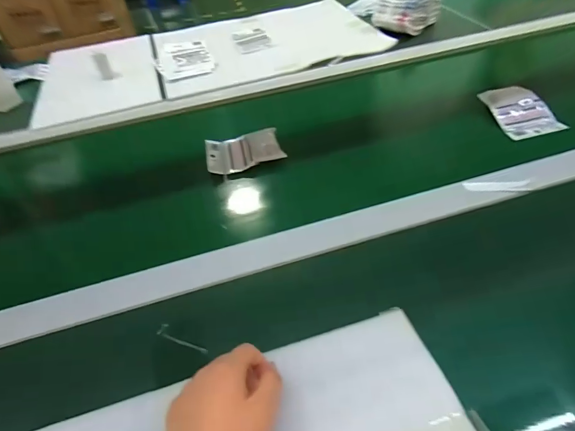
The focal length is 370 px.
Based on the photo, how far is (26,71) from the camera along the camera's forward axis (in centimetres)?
91.0

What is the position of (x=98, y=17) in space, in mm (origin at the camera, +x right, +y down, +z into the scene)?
(-1066, -1115, 2097)

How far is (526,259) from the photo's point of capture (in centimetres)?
58.8

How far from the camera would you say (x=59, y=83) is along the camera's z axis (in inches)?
34.65

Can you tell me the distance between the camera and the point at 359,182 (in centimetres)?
74.1

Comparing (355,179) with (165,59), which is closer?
(355,179)

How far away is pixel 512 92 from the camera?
66.5 cm

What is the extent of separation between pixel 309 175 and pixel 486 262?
35.2 centimetres

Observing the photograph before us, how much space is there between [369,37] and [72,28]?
1817mm

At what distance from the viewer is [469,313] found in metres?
0.629

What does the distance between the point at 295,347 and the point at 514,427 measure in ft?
1.333

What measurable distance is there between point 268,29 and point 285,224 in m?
0.606

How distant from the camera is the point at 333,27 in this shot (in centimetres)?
97.9

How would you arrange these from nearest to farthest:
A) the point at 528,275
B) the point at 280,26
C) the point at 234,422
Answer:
the point at 234,422 < the point at 528,275 < the point at 280,26

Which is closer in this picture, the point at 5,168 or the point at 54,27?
the point at 5,168

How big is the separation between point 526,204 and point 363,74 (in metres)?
0.379

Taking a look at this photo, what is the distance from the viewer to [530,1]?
4.220 ft

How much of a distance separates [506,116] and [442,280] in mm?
313

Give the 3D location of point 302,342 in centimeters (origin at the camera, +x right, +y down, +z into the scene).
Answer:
(1.5, 13.4, 39.1)

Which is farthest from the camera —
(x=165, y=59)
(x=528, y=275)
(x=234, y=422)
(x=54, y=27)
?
(x=54, y=27)

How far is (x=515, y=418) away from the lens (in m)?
0.553

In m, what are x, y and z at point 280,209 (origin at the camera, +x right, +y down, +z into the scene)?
(-0.014, -0.013, 0.731)
